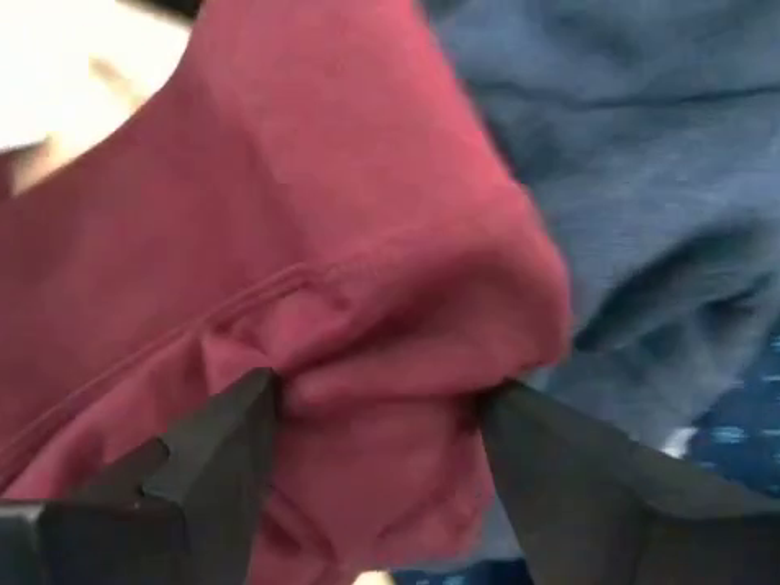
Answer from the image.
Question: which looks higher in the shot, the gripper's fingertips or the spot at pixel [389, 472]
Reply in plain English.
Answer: In the shot, the gripper's fingertips appear higher than the spot at pixel [389, 472].

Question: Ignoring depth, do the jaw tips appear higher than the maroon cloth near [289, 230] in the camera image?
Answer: No.

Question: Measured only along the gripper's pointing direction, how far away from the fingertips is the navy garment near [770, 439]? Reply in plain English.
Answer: Moving straight along its axis, the tool tip reaches the level of the navy garment near [770, 439] after 2.4 cm.

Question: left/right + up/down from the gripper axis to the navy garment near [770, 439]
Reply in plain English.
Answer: To center the navy garment near [770, 439] on the tool axis, the gripper moves 10.9 cm right and 2.8 cm down.

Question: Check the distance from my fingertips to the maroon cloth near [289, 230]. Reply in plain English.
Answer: The maroon cloth near [289, 230] is located 3.8 cm from the end effector's fingertips.

